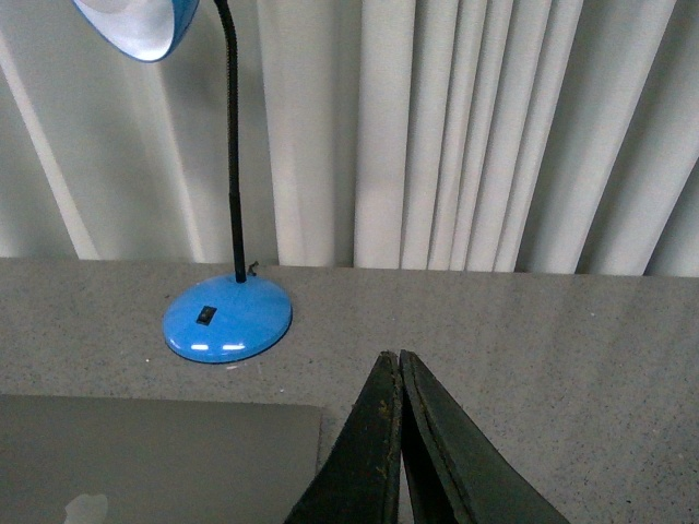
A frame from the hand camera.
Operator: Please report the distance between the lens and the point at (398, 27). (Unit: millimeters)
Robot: approx. 402 millimeters
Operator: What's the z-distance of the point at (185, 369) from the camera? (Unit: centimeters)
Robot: approx. 42.7 centimeters
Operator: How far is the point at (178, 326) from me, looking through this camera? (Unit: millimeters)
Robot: approx. 454 millimeters
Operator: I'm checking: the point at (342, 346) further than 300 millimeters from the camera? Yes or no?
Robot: yes
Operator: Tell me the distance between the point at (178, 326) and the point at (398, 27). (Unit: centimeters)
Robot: approx. 36.7 centimeters
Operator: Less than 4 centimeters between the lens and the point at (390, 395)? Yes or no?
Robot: no
